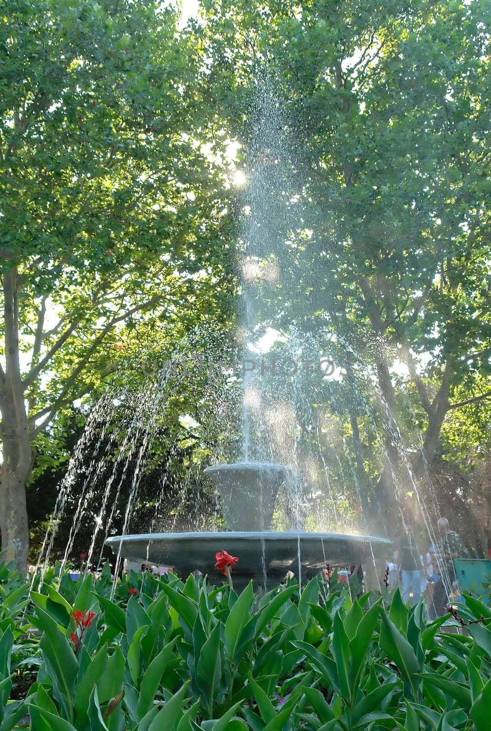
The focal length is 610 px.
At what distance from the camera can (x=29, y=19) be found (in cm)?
1187

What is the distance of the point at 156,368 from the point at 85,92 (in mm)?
6848

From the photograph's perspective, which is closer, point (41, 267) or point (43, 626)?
point (43, 626)

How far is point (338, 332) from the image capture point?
15.9 metres

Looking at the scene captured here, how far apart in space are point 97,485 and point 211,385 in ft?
32.9

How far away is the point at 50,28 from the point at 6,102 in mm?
1752

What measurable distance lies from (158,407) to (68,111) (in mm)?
8650

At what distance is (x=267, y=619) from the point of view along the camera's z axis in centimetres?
225

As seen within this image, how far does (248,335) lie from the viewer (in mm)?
16438

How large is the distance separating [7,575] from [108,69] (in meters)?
11.2

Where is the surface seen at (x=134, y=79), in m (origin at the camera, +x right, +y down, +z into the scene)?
(-2.31, -5.94, 12.59)

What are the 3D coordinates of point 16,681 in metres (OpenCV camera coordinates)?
(-1.01, 1.39, 2.66)

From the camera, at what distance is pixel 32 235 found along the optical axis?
39.1ft

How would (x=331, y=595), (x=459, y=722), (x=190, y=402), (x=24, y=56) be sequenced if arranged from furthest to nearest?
(x=190, y=402), (x=24, y=56), (x=331, y=595), (x=459, y=722)

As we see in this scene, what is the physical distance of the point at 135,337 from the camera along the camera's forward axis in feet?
54.5

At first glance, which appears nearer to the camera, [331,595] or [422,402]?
[331,595]

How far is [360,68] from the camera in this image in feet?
52.3

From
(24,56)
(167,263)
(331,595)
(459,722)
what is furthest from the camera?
(167,263)

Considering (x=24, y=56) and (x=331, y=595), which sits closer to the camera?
(x=331, y=595)

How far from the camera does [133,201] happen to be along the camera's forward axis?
13.8m

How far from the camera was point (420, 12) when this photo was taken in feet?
49.4

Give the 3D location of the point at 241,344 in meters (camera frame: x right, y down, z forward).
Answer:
(-0.10, -0.58, 16.66)

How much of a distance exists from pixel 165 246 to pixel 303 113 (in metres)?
4.72
